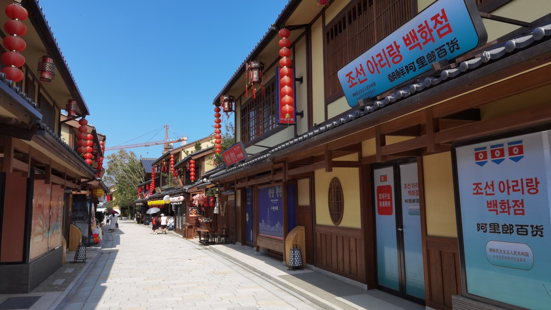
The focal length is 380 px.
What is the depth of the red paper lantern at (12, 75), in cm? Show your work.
Edges: (2, 69), (23, 77)
Real size ≈ 40.2 cm
Size in pixels = sqrt((23 - 2)^2 + (77 - 69)^2) = 22 px
Depth = focal length * real size / size in pixels = 380 * 40.2 / 22 = 694.4 cm
